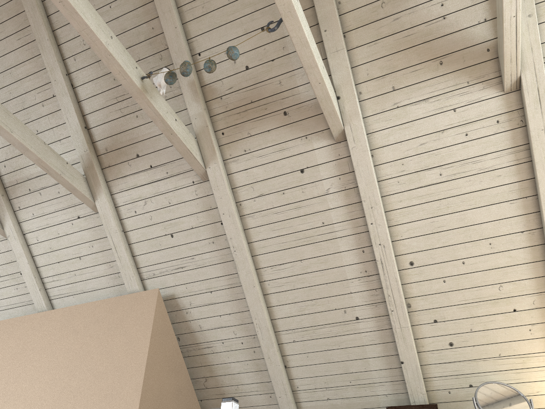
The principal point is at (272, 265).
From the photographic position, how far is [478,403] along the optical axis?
5.60ft

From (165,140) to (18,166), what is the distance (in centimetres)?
83

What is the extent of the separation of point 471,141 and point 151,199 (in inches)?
53.4

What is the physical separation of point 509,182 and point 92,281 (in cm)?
194

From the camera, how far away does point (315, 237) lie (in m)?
1.96

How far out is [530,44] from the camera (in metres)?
1.51

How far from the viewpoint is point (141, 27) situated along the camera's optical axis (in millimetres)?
1924

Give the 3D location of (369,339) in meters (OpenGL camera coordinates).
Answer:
(0.42, -0.32, -2.02)

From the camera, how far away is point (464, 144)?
169 cm

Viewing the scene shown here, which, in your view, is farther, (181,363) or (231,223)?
(181,363)

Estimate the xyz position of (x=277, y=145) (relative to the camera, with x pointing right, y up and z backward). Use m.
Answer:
(0.02, 0.48, -1.89)

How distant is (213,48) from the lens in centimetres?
186

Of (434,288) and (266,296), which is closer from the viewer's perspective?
(434,288)

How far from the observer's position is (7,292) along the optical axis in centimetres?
258

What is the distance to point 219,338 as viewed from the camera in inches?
88.6

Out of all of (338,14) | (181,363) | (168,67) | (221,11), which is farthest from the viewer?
(181,363)

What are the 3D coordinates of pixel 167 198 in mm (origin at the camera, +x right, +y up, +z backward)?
(-472, 302, -2113)

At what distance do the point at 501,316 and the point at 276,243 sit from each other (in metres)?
0.94

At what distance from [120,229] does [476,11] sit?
1687 mm

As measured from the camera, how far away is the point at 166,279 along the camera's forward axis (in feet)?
7.36

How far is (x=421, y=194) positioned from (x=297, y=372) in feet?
3.19

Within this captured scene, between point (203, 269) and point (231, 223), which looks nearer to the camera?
point (231, 223)

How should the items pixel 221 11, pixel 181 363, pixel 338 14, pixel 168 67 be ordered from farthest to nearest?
pixel 181 363
pixel 168 67
pixel 221 11
pixel 338 14
